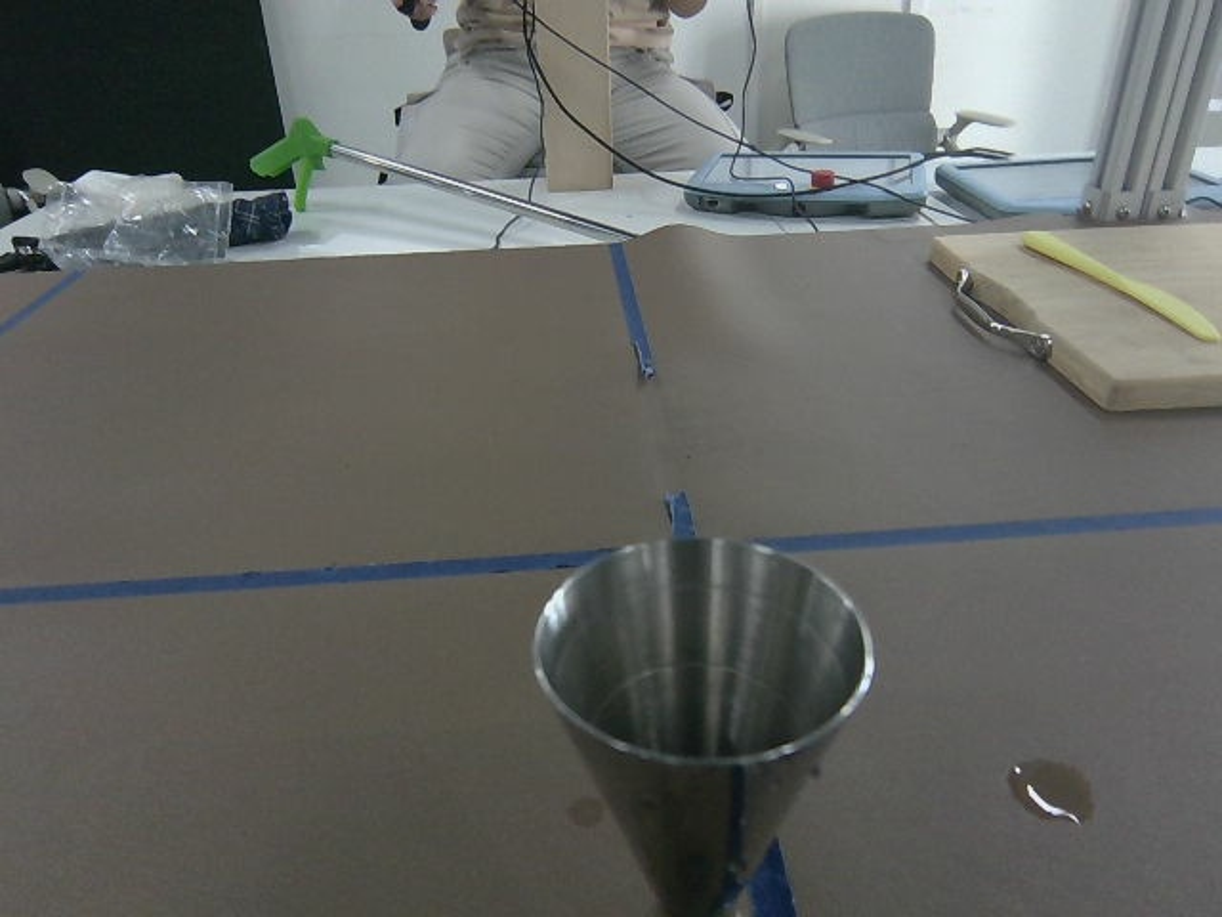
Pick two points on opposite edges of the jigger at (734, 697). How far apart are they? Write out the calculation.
Real size: about 4.3 cm
Edges: (593, 775), (866, 625)
Size in pixels = sqrt((866 - 593)^2 + (775 - 625)^2) = 311 px
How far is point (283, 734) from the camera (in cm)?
26.6
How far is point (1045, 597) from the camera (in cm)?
30.7
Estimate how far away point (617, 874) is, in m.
0.22
